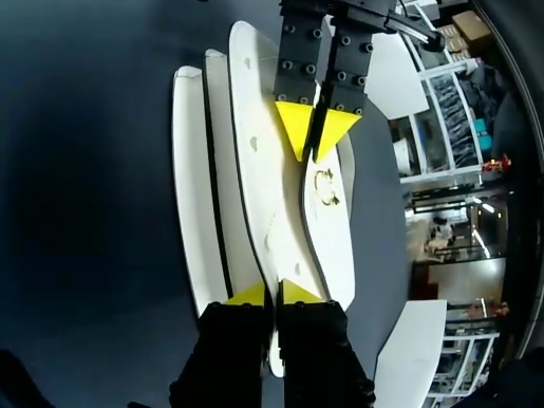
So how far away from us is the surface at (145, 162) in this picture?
Roughly 0.115 m.

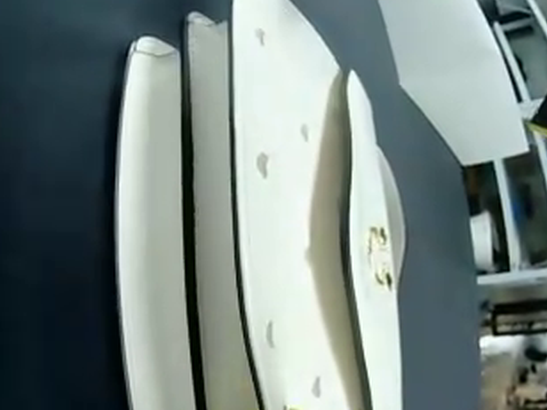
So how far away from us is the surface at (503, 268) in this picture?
Roughly 2.095 m.

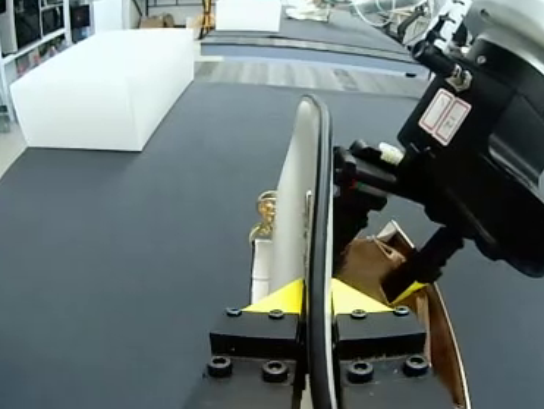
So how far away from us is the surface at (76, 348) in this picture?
Roughly 0.260 m.

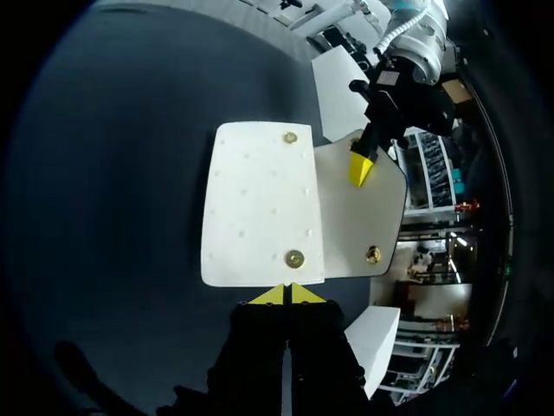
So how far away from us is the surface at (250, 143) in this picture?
Roughly 0.202 m.

